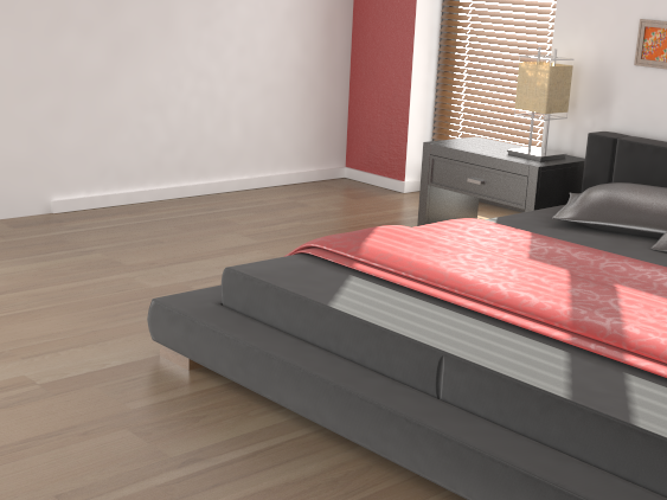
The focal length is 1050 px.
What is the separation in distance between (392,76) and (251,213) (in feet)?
4.13

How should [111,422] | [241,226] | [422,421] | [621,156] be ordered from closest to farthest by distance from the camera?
1. [422,421]
2. [111,422]
3. [621,156]
4. [241,226]

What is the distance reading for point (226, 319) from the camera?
3151 millimetres

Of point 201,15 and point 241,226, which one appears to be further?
point 201,15

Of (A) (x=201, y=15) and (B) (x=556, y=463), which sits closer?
(B) (x=556, y=463)

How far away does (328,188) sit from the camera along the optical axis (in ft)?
19.6

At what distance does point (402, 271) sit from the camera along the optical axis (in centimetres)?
317

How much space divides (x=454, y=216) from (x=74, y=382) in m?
2.63

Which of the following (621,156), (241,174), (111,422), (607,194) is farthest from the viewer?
(241,174)

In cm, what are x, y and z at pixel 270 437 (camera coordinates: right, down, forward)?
(-17, 50, 280)

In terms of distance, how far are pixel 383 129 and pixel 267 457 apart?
11.9 feet

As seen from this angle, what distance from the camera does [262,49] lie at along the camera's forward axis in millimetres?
5736

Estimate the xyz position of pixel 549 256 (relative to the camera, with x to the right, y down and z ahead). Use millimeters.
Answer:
(715, 21, 3452)

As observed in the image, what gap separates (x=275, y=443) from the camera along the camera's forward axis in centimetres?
277

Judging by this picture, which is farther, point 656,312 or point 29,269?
point 29,269

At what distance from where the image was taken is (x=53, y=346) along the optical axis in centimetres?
339

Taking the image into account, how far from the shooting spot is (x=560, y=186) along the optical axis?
15.6ft

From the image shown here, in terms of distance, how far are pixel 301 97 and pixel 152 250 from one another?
5.84 feet

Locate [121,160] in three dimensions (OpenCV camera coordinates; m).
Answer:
(-1.05, -0.44, 5.31)

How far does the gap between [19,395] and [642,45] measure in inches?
121

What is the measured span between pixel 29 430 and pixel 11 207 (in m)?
2.38

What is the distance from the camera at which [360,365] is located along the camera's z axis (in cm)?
285

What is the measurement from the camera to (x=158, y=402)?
300 cm
